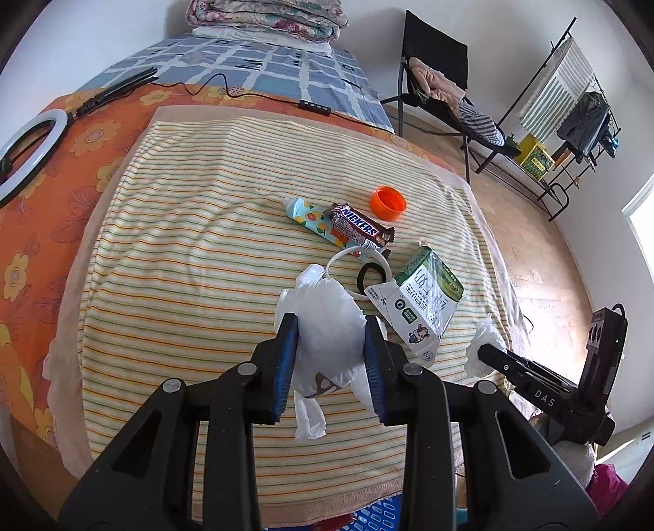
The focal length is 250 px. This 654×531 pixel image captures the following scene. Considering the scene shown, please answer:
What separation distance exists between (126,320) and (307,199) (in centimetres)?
23.5

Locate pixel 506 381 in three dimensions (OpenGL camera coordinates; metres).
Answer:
(0.257, -0.178, -0.264)

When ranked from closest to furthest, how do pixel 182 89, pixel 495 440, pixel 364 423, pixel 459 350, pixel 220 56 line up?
1. pixel 495 440
2. pixel 364 423
3. pixel 459 350
4. pixel 182 89
5. pixel 220 56

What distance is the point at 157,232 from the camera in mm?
208

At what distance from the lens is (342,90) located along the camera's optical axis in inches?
25.92

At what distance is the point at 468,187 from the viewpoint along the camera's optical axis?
53.6 cm

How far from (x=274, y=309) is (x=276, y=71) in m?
0.734

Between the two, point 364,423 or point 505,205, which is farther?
point 505,205

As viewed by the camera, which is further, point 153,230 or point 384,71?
point 384,71

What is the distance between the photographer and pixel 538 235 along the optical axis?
1.529m

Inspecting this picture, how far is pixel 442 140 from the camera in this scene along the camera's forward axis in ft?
5.203

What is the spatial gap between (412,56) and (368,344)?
1599 mm

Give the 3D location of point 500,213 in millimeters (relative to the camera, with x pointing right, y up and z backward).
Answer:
(1122, 287, -1346)

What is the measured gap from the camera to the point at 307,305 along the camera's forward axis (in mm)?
118

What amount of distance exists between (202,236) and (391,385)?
215 mm

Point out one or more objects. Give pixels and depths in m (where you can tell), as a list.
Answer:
- small tube (310, 215): 0.277 m
- drying rack (572, 114)
- white band (360, 261)
- white plastic bag (327, 326): 0.110 m
- striped blanket (184, 266): 0.202 m
- orange cap (387, 201): 0.339 m

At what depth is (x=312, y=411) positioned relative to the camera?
125 millimetres

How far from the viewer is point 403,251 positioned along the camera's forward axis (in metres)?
0.310
